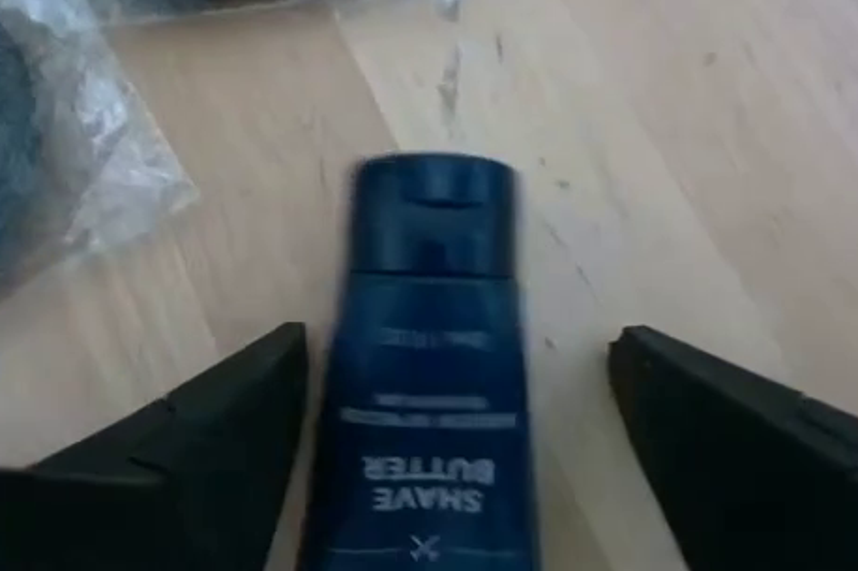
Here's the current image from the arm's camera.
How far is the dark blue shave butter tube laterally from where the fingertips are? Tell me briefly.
Something like 0.6 centimeters left.
